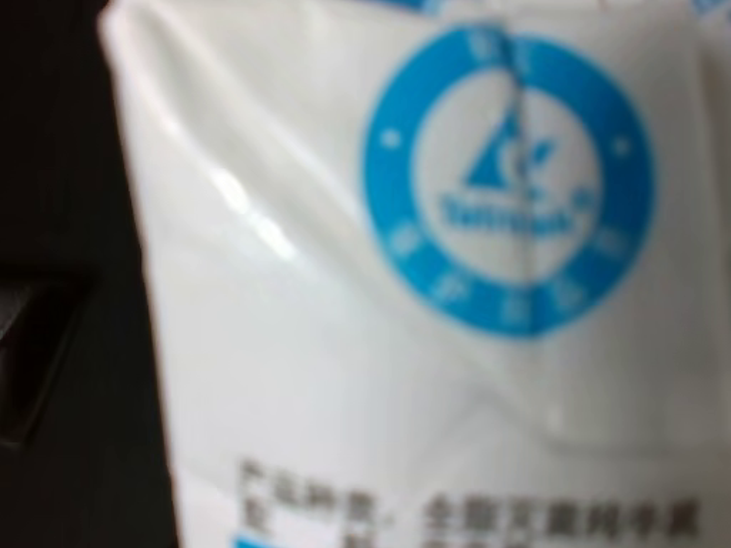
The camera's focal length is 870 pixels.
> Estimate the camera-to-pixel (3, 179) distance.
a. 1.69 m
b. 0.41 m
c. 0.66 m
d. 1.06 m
b
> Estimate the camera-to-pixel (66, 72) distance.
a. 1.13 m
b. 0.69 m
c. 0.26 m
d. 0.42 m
d
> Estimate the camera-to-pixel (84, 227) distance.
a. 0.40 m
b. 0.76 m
a
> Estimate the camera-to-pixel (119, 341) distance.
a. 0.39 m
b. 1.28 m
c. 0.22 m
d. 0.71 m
a
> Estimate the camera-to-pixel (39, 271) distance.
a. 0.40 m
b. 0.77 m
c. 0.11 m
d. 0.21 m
a
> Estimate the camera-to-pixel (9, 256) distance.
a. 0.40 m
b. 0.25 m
a
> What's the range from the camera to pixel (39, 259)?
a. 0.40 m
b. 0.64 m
a
